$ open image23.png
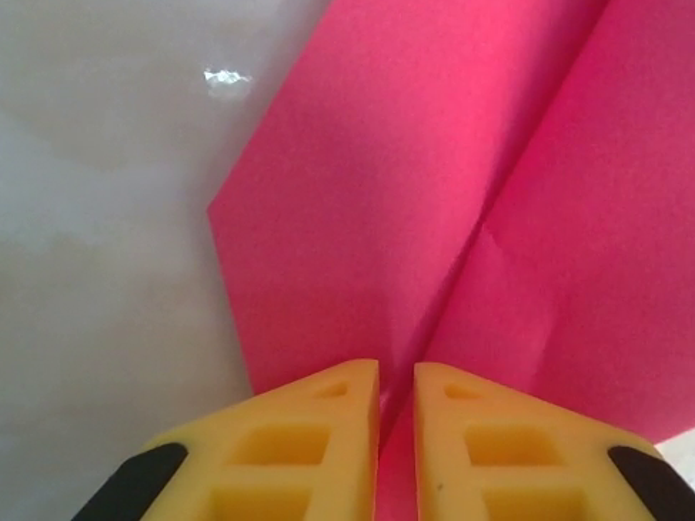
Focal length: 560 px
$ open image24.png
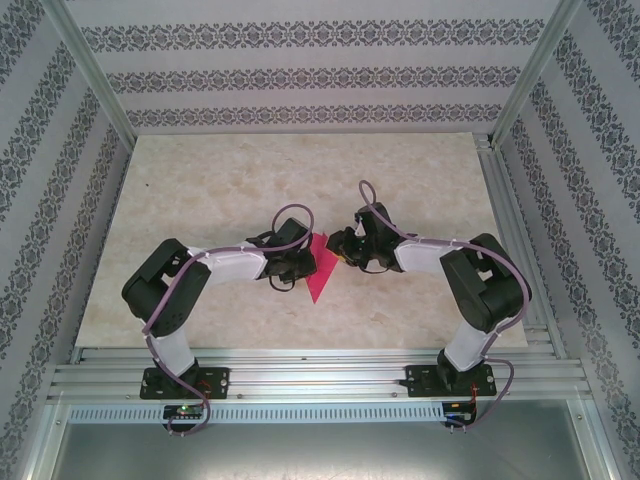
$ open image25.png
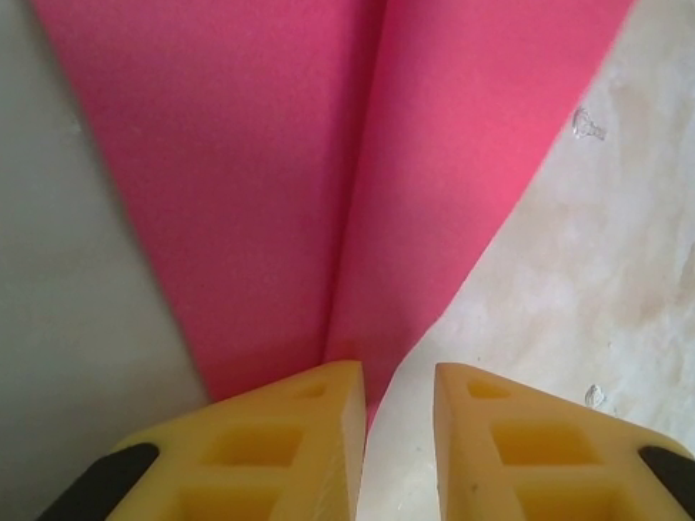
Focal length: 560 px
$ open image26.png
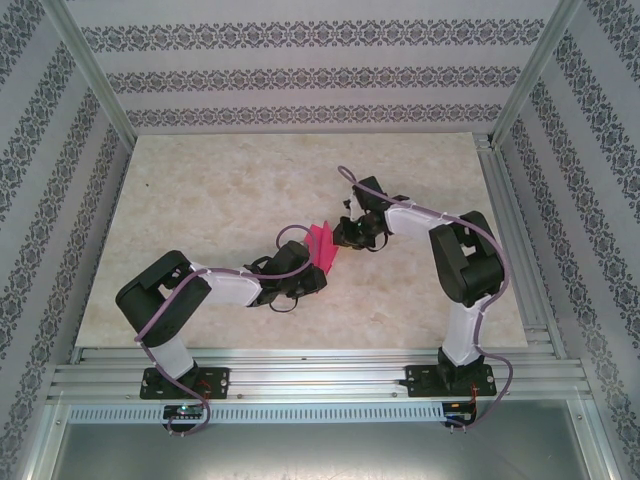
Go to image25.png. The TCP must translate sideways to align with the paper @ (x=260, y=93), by 1.9 cm to the left.
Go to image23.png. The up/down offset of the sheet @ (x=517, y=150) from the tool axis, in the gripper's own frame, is 3.2 cm up.
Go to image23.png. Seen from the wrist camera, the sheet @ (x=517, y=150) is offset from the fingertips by 2.2 cm to the right.
